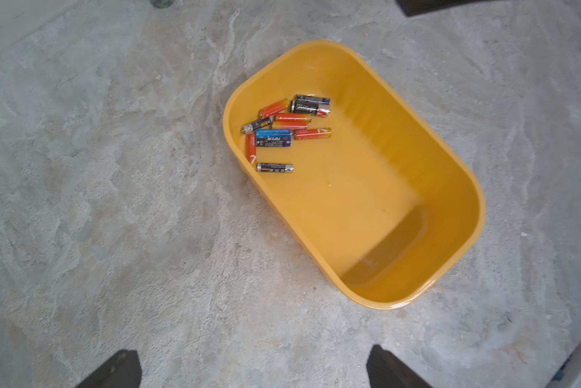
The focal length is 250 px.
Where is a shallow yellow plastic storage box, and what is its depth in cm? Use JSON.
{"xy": [380, 201], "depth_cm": 29.1}
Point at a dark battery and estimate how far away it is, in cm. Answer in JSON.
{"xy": [306, 98], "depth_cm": 31.1}
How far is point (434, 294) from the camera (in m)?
0.272
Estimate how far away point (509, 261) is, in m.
0.280
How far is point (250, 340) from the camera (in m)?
0.260
